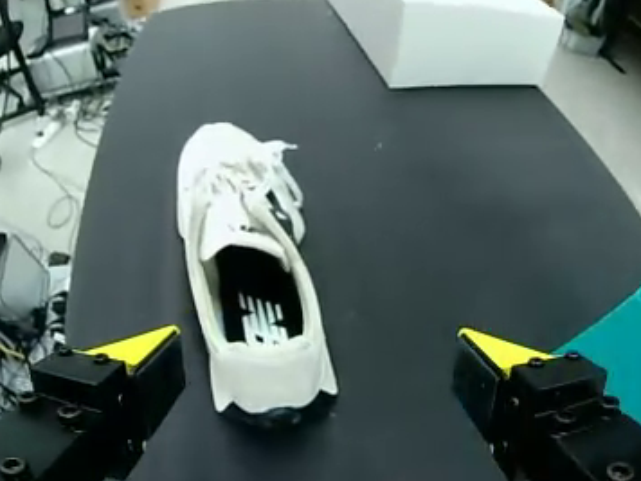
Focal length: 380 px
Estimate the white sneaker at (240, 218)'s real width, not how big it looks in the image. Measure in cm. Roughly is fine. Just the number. 7
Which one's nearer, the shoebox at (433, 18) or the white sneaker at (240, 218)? white sneaker
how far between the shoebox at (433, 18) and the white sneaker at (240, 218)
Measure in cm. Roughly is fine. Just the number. 37
